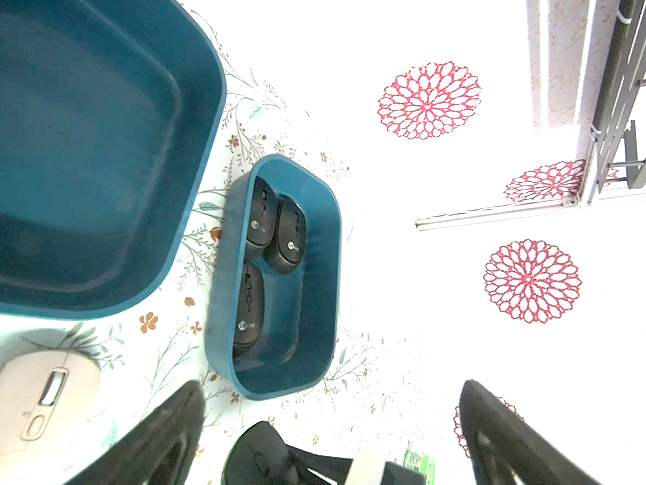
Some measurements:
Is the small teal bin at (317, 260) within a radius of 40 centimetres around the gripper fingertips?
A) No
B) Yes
B

